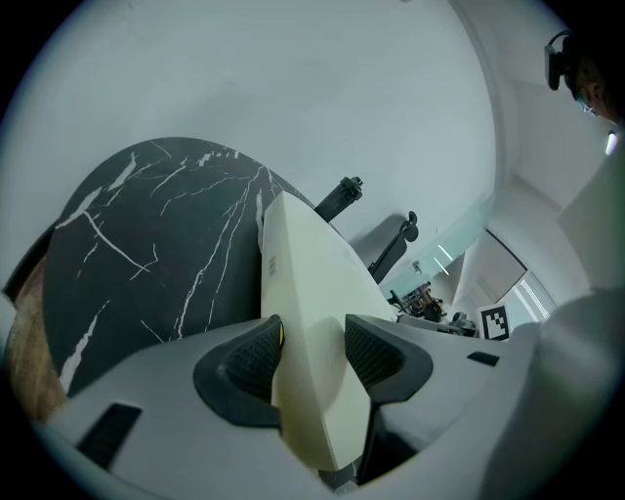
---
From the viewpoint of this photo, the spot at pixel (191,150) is 22.2 cm away.
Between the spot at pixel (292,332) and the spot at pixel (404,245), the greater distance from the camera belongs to the spot at pixel (404,245).
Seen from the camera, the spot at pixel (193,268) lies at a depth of 11.8 cm.
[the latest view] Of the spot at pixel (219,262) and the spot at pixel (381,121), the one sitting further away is the spot at pixel (381,121).
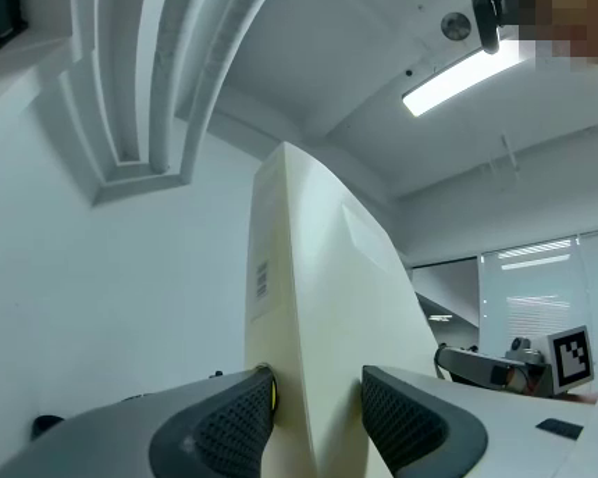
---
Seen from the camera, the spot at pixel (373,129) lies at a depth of 245.7 cm.
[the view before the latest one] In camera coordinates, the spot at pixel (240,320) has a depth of 12.4 cm.
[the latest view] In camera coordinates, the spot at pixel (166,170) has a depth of 149.0 cm.
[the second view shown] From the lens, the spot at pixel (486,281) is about 176.6 cm away.
